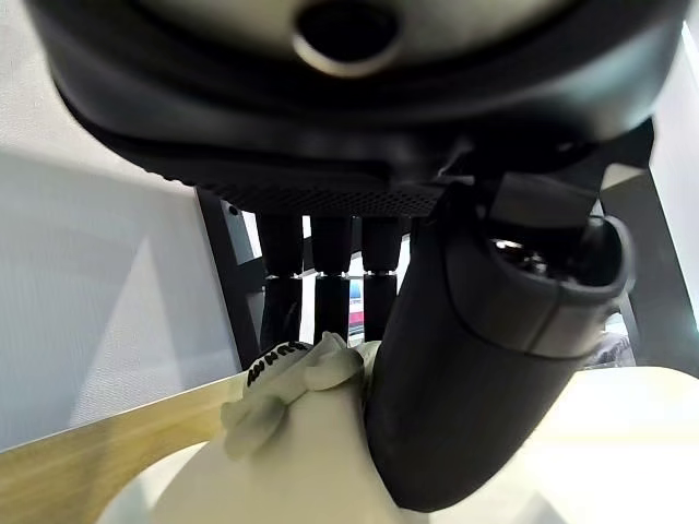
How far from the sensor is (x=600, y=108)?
48 mm

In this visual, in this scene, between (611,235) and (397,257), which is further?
(397,257)

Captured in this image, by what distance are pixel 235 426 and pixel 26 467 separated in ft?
0.304

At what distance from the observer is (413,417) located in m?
0.063

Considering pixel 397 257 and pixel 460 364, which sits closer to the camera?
pixel 460 364

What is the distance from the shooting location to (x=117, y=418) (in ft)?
0.454

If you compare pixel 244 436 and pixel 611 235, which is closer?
pixel 611 235

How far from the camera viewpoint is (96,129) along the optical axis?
55 mm

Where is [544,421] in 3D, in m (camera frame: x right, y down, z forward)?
(0.073, 0.060, 0.136)

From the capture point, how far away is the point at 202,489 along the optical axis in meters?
0.086

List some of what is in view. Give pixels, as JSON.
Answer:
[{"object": "slipper", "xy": [294, 459]}]

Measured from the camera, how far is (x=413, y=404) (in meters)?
0.062

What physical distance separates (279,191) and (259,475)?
0.067 metres

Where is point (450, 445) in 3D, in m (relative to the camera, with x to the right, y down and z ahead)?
(0.016, 0.032, 0.063)

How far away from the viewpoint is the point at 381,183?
62 mm

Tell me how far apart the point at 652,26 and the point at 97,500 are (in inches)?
7.70

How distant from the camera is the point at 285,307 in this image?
0.493 feet
